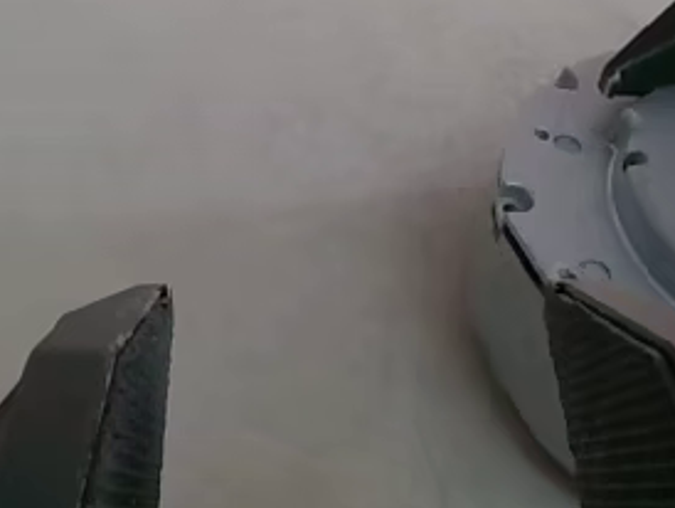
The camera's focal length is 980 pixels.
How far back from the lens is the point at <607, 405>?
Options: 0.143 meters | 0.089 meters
0.089 meters
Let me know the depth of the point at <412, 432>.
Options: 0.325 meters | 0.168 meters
0.168 meters
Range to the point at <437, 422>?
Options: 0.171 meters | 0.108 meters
0.171 meters
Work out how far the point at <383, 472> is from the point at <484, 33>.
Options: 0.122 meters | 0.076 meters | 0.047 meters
0.122 meters
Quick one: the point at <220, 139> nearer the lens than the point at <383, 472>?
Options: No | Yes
No
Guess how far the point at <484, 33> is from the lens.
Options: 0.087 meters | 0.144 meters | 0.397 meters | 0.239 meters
0.239 meters
